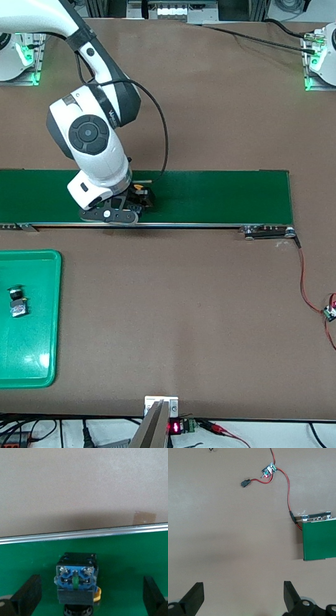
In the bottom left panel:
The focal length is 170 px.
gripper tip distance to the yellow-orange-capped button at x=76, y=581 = 3 cm
